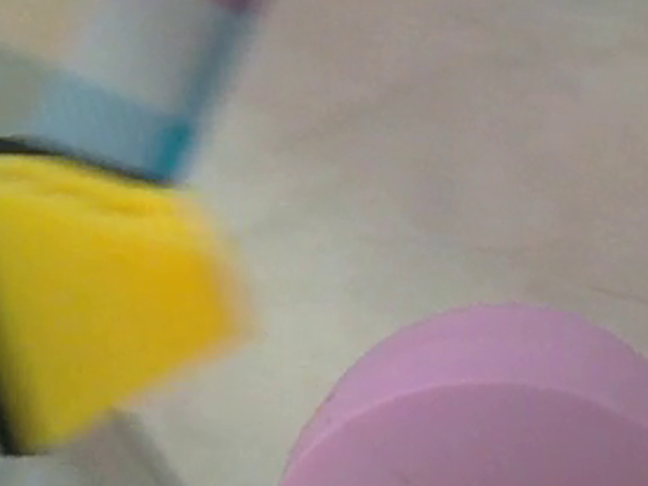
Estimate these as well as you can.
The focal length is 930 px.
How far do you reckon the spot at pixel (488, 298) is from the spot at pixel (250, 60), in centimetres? Approximately 28.2 centimetres
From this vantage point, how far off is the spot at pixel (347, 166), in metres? Approximately 0.509 metres
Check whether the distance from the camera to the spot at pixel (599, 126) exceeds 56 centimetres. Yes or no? No
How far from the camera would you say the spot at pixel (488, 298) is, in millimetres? Approximately 401 millimetres
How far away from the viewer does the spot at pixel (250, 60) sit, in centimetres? Approximately 61.8 centimetres
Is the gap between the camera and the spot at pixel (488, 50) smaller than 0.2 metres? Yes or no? No
